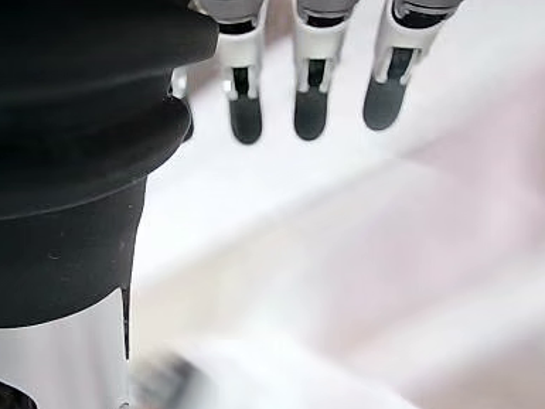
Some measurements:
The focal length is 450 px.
Prompt: How much distance separates the camera from the spot at x=50, y=249?
Response: 6 cm

Prompt: From the camera, how far is the spot at x=91, y=184?
Response: 5 cm

Prompt: Order the spot at x=394, y=109 and the spot at x=68, y=334 by distance to the camera: which is closest?
Response: the spot at x=68, y=334

